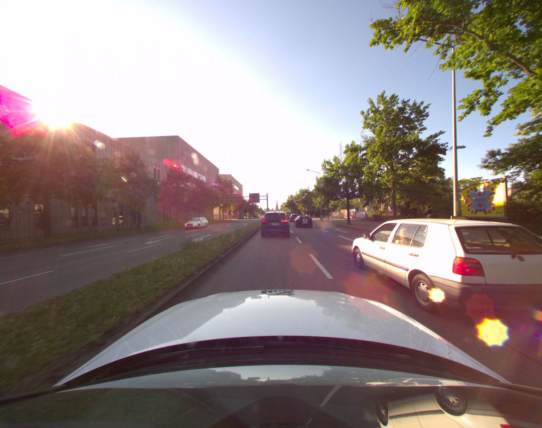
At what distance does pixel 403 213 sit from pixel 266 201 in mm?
40169

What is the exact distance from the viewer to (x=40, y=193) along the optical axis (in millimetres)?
17569

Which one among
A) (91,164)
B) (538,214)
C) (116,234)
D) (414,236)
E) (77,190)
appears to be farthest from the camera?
(116,234)

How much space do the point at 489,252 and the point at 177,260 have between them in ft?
19.8

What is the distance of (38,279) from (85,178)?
602 inches

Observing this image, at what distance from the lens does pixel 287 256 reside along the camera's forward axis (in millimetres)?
7405

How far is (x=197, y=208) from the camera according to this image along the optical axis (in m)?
41.7

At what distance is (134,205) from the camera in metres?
23.4

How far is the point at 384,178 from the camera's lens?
48.5ft

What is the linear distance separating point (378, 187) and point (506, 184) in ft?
25.9

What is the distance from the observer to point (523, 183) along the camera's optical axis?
16179 mm

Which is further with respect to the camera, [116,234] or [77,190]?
[116,234]

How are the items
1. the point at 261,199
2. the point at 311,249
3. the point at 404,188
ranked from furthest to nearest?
the point at 261,199, the point at 404,188, the point at 311,249

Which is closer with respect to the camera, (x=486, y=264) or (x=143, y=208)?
(x=486, y=264)

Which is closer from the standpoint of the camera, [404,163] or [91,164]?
[404,163]

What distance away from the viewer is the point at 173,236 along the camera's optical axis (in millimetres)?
16365

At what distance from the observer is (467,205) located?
17.2 metres

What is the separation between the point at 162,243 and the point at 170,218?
3819 cm

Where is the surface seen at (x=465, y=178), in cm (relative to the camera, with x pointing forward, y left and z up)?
(4096, -3845, 682)

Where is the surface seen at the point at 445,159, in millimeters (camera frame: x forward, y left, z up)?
(12976, -10908, 3334)

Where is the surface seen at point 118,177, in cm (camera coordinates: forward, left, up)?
(2390, 1837, 413)

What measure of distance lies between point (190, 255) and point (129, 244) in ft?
29.2

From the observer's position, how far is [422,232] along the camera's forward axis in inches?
151
